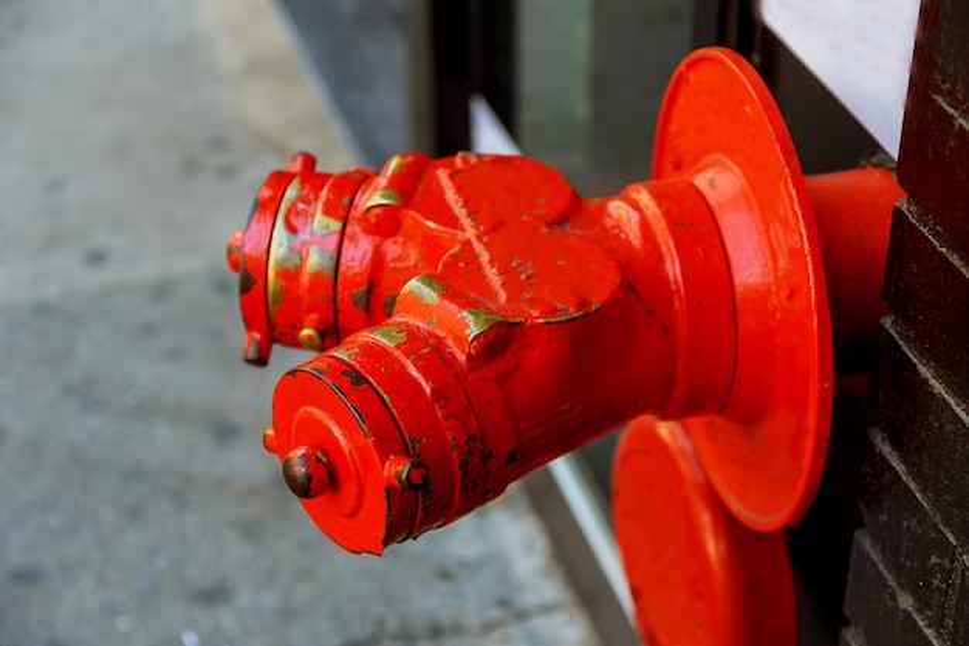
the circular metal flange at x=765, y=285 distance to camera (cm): 110
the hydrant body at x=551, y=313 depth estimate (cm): 106
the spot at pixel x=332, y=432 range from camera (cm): 103
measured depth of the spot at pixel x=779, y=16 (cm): 127
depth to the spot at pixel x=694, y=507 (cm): 126
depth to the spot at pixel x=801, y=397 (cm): 109
